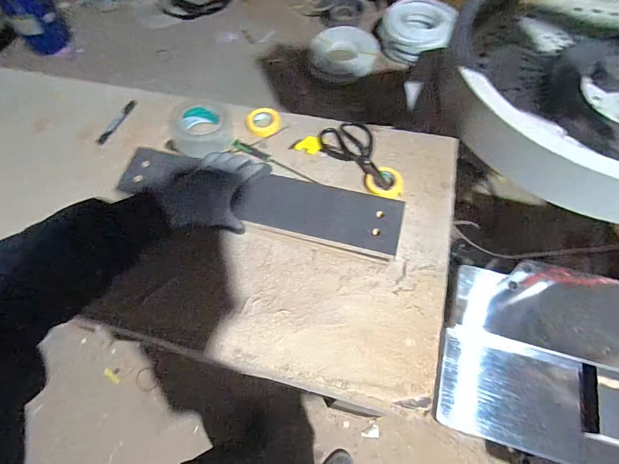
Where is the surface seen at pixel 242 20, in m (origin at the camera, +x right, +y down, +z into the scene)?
(-0.448, -1.402, 2.346)

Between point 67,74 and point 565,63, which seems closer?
point 565,63

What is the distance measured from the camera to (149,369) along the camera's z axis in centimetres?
139.5

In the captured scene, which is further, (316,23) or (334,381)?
(316,23)

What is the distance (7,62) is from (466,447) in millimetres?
2744

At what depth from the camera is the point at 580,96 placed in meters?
0.727

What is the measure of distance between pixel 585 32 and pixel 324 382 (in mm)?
918

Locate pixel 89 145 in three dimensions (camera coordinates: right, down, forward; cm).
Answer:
(-45.2, -17.8, 71.1)

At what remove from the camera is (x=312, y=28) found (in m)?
2.425

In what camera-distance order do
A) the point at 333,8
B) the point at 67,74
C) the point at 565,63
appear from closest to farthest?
the point at 565,63 < the point at 67,74 < the point at 333,8

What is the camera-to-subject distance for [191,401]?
1.363 m

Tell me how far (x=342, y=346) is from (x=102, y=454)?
1.242 m

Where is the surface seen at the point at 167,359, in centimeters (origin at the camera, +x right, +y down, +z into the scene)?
(-57.2, 51.4, 141.1)

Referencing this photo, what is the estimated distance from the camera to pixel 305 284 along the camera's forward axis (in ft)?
1.928

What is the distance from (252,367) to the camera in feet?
1.753

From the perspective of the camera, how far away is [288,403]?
53.45 inches

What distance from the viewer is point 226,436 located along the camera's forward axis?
1.314 m

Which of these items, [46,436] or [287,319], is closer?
[287,319]

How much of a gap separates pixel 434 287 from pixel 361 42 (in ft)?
6.018

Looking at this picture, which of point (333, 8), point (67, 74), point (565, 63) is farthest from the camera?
point (333, 8)

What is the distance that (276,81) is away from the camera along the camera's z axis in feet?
6.902

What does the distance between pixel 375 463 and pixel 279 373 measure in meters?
0.988

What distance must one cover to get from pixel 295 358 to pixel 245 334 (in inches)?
3.35
